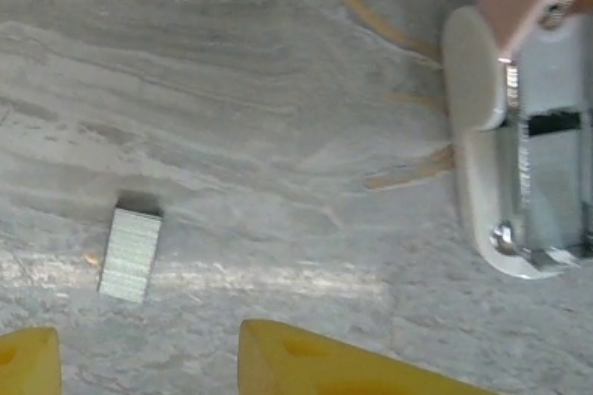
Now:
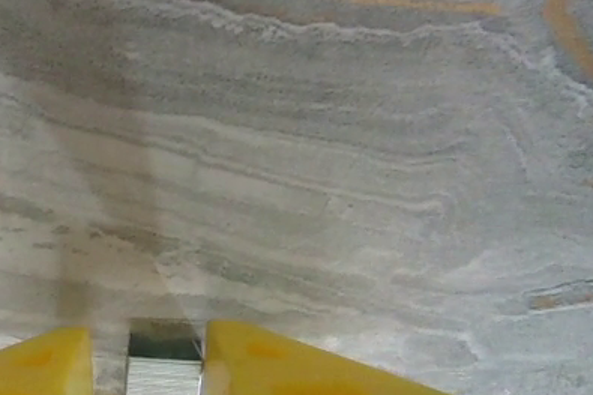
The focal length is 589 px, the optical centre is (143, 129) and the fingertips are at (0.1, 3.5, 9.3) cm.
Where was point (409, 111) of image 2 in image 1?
[265, 46]
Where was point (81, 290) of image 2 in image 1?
[73, 171]
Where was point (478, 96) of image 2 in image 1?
[304, 36]
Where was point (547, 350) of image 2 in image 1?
[384, 222]
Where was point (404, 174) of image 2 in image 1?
[267, 88]
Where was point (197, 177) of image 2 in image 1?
[142, 90]
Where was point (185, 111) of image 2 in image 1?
[133, 48]
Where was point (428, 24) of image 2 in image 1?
out of view
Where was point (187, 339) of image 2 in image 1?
[142, 210]
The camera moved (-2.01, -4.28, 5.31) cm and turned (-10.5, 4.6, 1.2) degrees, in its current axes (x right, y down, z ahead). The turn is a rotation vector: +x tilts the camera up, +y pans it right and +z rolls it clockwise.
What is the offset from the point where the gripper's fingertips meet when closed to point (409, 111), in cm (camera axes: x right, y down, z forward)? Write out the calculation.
In image 1: (265, 46)
Lens distortion: small
With the camera's turn undone = (265, 46) rotated by (10.5, -4.6, -1.2) degrees = (218, -69)
Parallax in x = 218 - 409 = -191 px
Pixels from centre = 218 - 143 = 75 px
Depth = (focal length * move right - pixels from centre * move ahead) / parallax = (589 * (-2.01) - 75 * 5.31) / (-191) = (-1183.89 - 398.25) / (-191) = -1582.14 / (-191) = 8.3 cm
Right of the camera = (x - centre x) * depth / focal length = (409 - 143) * 8.3 / 589 = 3.7 cm
Down from the camera = (y - centre y) * depth / focal length = (111 - 129) * 8.3 / 589 = -0.3 cm
From the fingertips = (right, down, depth) - fingertips = (3.7, -0.3, 8.3) - (0.1, 3.5, 9.3) = (3.6, -3.8, -1.0) cm
Between the fingers? no
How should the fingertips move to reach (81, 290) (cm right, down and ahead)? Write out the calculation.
In image 1: (73, 171)
Lens distortion: small
With the camera's turn undone = (73, 171) rotated by (10.5, -4.6, -1.2) degrees = (24, 64)
Parallax in y = 64 - 290 = -226 px
Pixels from centre = 64 - 129 = -65 px
Depth = (focal length * move down - pixels from centre * move ahead) / parallax = (589 * (-4.28) - (-65) * 5.31) / (-226) = (-2520.92 - (-345.15)) / (-226) = -2175.77 / (-226) = 9.6 cm
Right of the camera = (x - centre x) * depth / focal length = (81 - 143) * 9.6 / 589 = -1.0 cm
Down from the camera = (y - centre y) * depth / focal length = (290 - 129) * 9.6 / 589 = 2.6 cm
From the fingertips = (right, down, depth) - fingertips = (-1.0, 2.6, 9.6) - (0.1, 3.5, 9.3) = (-1.1, -0.9, 0.3) cm
Between the fingers? maybe
